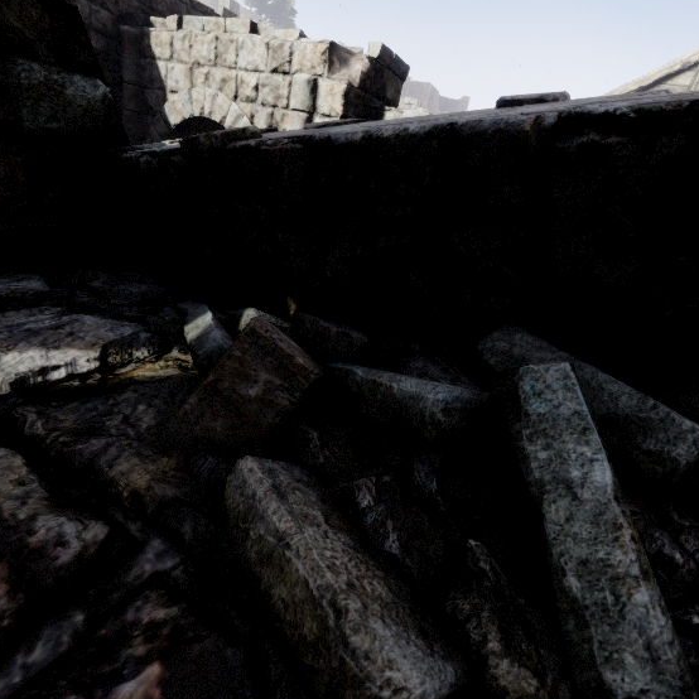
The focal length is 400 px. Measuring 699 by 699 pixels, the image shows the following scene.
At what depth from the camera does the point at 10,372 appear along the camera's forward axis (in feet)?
5.58

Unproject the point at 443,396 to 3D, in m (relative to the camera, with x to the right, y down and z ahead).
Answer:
(0.26, 0.13, 1.11)

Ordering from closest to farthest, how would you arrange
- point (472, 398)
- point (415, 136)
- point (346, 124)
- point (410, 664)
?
point (410, 664) < point (472, 398) < point (415, 136) < point (346, 124)

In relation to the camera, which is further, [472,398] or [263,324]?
[263,324]

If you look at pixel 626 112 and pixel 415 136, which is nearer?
pixel 626 112

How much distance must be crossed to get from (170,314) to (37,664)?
6.76 ft

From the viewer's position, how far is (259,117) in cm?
752

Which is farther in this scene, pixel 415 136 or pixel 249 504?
pixel 415 136

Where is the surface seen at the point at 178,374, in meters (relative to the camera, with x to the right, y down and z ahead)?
(-0.84, 0.13, 1.96)

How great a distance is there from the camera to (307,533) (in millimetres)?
940

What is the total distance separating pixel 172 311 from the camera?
2655 mm

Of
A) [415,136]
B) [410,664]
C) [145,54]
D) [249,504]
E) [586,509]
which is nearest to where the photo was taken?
[410,664]

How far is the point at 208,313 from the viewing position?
7.05 feet

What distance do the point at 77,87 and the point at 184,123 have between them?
6468 mm

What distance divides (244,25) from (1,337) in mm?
7667

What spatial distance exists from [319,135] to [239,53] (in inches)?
290

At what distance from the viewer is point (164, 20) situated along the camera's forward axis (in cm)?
827

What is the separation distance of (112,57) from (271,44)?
398 cm

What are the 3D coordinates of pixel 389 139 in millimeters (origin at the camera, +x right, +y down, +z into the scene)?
(143, -761, 1514)

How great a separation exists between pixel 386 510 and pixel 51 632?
2.72ft

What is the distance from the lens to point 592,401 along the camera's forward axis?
3.75 ft

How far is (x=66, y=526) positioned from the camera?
1.10 m

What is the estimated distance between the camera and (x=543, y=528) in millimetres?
846
